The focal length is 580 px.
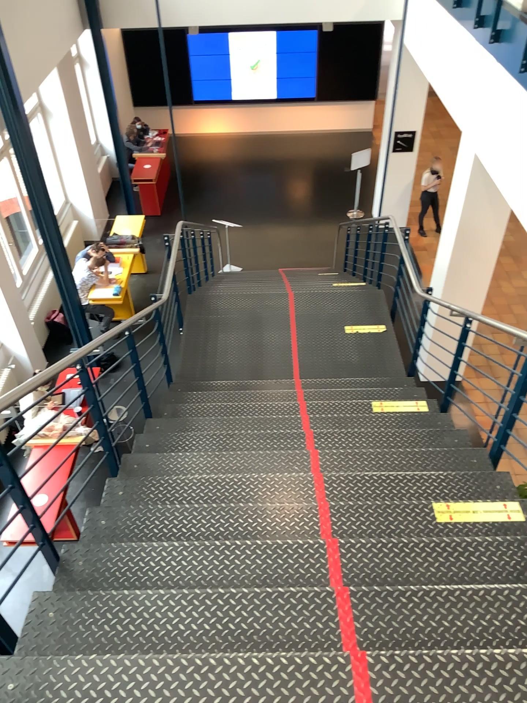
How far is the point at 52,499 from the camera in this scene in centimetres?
238

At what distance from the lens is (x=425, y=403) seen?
14.2 ft

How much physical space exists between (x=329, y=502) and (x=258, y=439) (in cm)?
94

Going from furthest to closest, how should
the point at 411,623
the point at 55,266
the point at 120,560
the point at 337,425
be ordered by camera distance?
the point at 337,425 > the point at 55,266 > the point at 120,560 > the point at 411,623

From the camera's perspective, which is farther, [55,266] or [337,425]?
[337,425]

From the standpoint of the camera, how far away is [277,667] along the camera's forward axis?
5.78 ft

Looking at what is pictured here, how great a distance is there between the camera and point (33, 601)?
6.90ft

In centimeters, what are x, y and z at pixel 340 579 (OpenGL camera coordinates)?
(31, -92, -228)

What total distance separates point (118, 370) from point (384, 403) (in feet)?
6.53

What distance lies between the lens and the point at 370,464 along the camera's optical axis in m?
3.33

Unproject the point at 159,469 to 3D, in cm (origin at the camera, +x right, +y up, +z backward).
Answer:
(-59, -72, -333)

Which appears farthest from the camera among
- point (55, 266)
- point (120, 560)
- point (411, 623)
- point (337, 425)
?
point (337, 425)

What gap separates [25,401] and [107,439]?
1.16 metres

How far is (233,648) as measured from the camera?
6.15ft

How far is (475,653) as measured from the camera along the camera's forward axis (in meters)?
1.83

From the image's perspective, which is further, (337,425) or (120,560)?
(337,425)

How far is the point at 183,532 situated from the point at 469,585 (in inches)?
47.5

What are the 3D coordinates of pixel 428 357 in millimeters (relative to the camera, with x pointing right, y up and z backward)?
(1324, -104, -4641)

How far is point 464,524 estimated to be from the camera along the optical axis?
8.68 feet

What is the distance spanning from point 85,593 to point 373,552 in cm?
116

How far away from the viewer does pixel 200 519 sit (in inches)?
107

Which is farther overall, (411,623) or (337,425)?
(337,425)

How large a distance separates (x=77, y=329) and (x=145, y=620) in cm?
147
